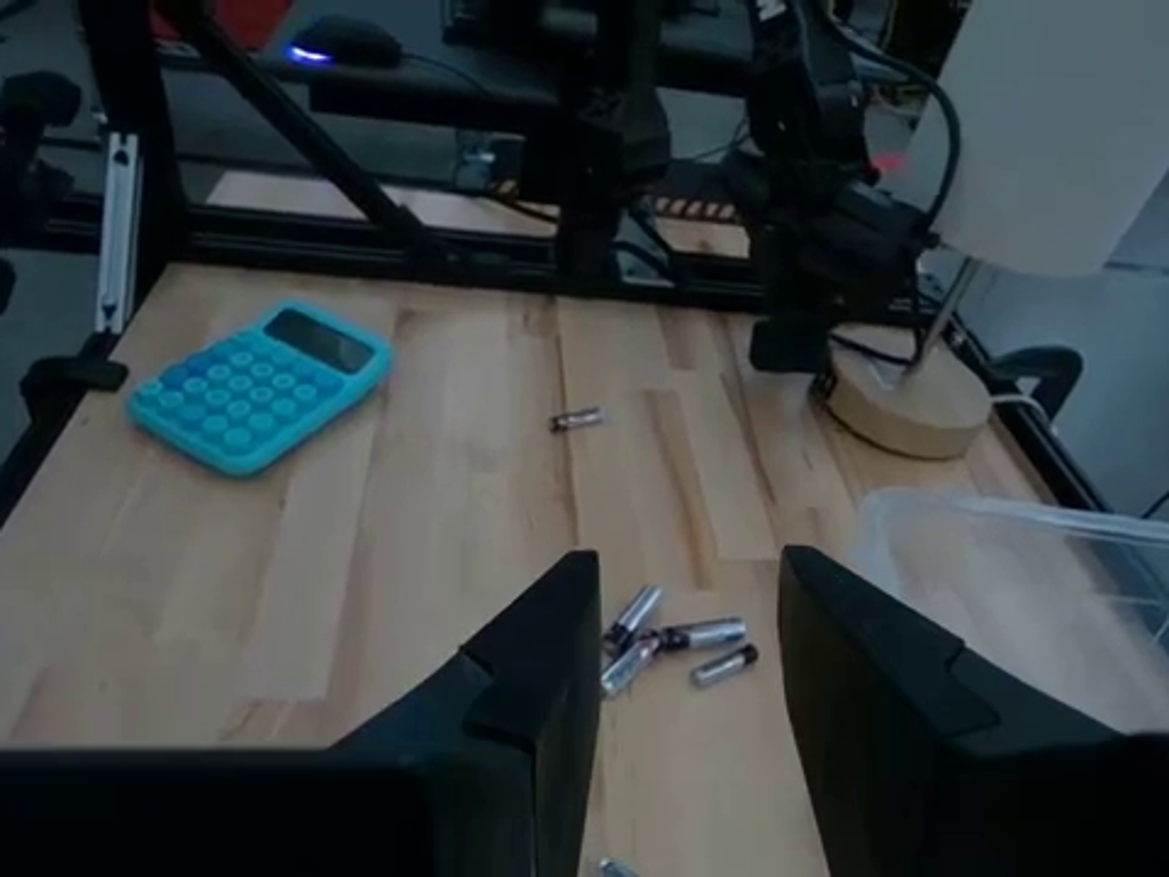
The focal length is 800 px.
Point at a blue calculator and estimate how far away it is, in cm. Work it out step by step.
Pixel: (239, 400)
Opposite edges: (171, 442), (369, 332)
Apparent size = sqrt((369 - 171)^2 + (442 - 332)^2) = 227 px
Real size ≈ 16.1 cm
Distance from the camera = focal length * real size / apparent size = 800 * 16.1 / 227 = 56.7 cm
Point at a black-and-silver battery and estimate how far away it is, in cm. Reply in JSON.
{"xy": [722, 668], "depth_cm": 44.7}
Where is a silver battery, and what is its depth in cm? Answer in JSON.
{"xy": [634, 658], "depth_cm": 43.9}
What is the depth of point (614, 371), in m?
0.657
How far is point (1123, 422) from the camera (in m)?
2.354
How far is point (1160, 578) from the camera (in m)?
0.395
